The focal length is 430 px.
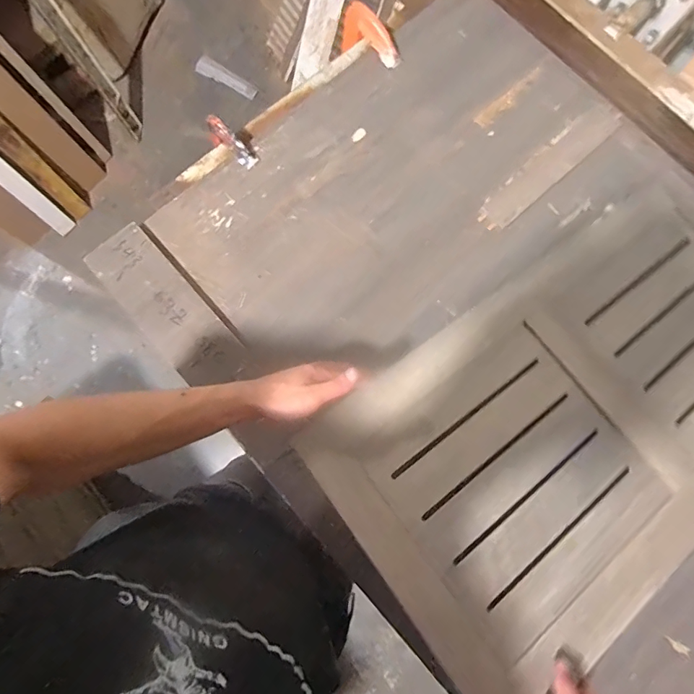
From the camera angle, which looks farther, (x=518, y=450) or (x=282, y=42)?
(x=282, y=42)

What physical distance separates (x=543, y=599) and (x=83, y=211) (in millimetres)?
1736

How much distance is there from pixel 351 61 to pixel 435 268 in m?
0.42

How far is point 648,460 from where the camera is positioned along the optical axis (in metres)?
0.56

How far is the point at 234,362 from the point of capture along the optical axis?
2.112ft

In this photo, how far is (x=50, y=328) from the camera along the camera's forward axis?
1455 mm

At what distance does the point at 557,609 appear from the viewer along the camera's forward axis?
0.49 meters

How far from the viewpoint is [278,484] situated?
1.979 feet

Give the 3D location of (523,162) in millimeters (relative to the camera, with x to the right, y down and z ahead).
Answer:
(299, -311, 723)

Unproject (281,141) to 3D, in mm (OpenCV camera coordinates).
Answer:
(-110, -345, 724)

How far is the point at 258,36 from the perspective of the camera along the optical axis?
5.917 feet

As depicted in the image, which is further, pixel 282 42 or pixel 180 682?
pixel 282 42

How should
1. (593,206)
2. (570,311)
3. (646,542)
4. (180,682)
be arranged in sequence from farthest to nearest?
(593,206), (570,311), (646,542), (180,682)

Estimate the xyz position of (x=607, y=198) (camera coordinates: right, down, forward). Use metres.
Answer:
(0.427, -0.244, 0.700)

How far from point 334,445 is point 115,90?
5.403 ft

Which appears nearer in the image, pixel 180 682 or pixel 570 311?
pixel 180 682

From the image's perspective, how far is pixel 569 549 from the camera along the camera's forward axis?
51.3 centimetres

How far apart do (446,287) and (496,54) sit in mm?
449

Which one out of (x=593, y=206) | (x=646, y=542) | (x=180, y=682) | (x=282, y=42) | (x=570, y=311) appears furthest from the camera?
(x=282, y=42)

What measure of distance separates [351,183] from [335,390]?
390 mm

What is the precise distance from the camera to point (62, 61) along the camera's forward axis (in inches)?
59.83

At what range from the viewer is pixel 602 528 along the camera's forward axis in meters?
0.53

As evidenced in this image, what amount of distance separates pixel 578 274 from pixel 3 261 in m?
1.74
